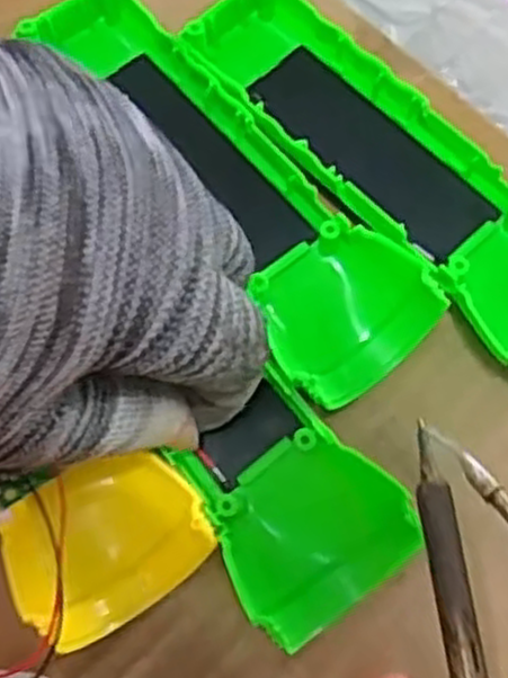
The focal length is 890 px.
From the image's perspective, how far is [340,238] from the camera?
269mm

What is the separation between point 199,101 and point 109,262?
13.6 centimetres

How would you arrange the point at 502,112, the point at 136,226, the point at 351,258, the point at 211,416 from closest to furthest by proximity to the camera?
the point at 136,226 < the point at 211,416 < the point at 351,258 < the point at 502,112

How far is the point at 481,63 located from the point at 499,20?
0.076 ft

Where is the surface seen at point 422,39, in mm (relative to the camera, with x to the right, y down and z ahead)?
(61, -109, 320)

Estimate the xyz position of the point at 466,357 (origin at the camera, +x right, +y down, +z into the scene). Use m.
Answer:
(0.067, 0.006, 0.277)

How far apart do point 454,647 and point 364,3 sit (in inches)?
9.09

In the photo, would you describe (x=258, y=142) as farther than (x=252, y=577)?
Yes

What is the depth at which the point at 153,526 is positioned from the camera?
253 mm

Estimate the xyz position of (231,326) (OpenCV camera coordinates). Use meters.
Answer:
(-0.005, -0.003, 0.198)

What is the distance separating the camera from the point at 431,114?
284 millimetres

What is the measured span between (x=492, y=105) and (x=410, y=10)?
0.163 ft

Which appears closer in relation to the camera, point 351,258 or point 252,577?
point 252,577

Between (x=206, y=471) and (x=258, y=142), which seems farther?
(x=258, y=142)

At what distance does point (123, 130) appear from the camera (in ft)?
0.598

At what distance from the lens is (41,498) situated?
25.1 centimetres

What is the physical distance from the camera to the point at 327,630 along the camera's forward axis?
0.826 ft

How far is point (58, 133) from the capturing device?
0.174 metres

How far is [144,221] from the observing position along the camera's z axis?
174mm

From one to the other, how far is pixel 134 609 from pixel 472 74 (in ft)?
0.695

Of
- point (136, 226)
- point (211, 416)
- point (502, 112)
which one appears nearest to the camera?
point (136, 226)

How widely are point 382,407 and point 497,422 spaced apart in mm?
37

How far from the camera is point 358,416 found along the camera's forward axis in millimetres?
268
